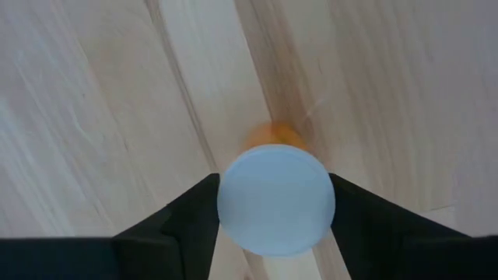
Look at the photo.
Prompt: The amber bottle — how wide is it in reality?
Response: To grasp the amber bottle, the gripper must open about 1.7 inches.

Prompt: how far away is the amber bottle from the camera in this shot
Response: The scene depth at the amber bottle is 3.6 inches.

